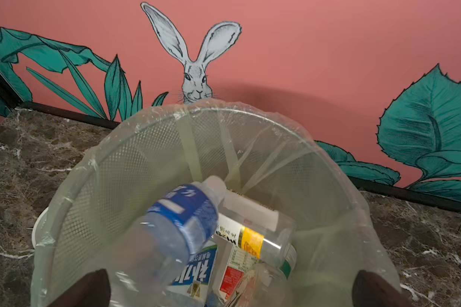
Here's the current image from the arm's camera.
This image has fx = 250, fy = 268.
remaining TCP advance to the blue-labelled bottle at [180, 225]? 12.8 centimetres
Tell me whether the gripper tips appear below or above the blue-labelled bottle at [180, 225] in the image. below
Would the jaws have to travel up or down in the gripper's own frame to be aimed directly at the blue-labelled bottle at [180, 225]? down
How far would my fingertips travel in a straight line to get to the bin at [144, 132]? 20.2 centimetres
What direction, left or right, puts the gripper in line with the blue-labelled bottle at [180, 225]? left
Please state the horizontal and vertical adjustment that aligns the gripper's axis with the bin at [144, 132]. left 8.6 centimetres / down 2.3 centimetres
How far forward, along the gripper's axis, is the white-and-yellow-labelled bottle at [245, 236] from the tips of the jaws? 16.1 centimetres
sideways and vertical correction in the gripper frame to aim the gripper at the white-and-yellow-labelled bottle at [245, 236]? right 2.3 centimetres / down 14.3 centimetres
